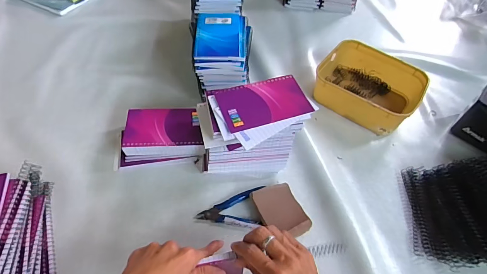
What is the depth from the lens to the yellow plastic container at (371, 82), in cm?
62.2
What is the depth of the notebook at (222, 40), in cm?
56.5
